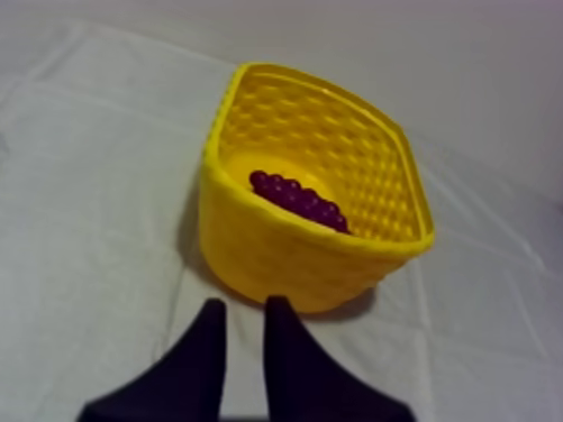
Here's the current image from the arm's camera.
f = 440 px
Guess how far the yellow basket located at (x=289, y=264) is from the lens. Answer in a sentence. The distance from the camera to the yellow basket located at (x=289, y=264) is 285 millimetres.
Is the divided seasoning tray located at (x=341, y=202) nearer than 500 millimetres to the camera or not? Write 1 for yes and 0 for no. No divided seasoning tray in view, so I can't say.
